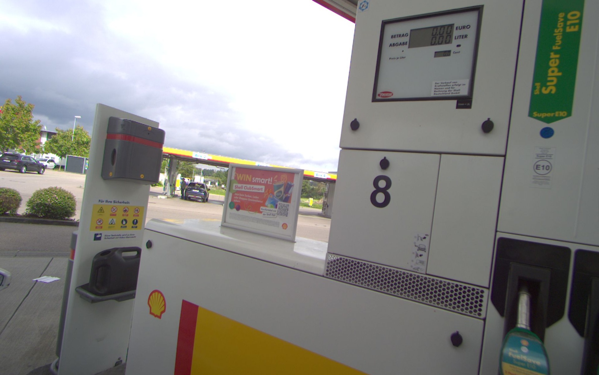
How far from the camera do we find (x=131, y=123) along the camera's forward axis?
2.09 meters

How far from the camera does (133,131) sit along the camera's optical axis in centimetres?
193

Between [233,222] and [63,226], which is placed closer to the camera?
[63,226]

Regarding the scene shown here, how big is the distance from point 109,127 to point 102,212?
41.3 ft

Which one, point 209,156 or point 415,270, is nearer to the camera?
point 415,270

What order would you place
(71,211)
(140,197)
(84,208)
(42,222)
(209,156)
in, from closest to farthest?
1. (140,197)
2. (42,222)
3. (71,211)
4. (84,208)
5. (209,156)

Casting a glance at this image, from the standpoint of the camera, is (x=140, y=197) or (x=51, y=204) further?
(x=51, y=204)

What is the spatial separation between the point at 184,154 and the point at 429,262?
19176 mm

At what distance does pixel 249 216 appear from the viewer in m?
19.4

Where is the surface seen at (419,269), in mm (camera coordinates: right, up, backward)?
(3475, -2070, -8995)

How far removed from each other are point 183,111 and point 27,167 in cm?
3671

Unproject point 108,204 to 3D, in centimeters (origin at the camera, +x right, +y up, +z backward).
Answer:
(-954, -40, -1523)

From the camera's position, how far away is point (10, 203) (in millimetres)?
7701

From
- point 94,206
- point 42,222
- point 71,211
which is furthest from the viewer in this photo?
point 94,206

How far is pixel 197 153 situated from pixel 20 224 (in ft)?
54.6

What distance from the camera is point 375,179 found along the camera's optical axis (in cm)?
2677

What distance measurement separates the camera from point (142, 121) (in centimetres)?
215

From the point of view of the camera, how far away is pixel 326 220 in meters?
24.7

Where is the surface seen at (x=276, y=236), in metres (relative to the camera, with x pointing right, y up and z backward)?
(-1.01, -1.61, -12.84)

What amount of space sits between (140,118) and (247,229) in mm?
11613

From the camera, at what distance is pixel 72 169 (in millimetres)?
44126

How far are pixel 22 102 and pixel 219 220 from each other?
108ft

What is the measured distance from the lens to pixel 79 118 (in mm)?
46726
